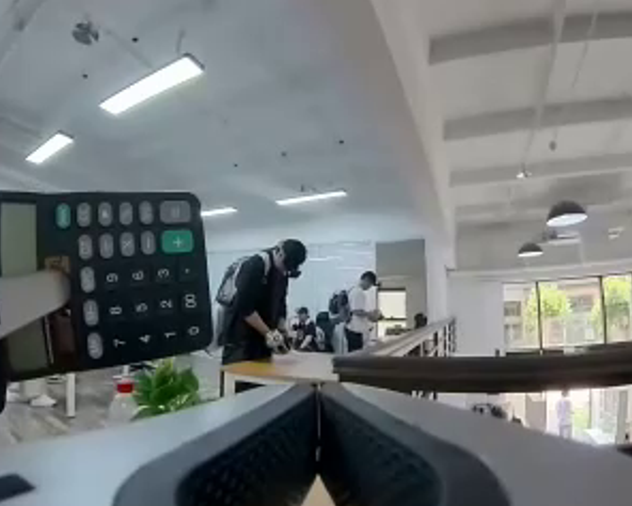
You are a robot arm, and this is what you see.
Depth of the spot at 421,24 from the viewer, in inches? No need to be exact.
107 inches
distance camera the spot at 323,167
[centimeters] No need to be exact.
597 centimeters
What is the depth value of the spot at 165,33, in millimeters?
2695 millimeters
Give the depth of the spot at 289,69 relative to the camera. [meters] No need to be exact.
3.37 meters
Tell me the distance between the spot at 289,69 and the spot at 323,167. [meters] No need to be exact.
2.68 meters
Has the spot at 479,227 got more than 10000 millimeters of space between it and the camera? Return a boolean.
false
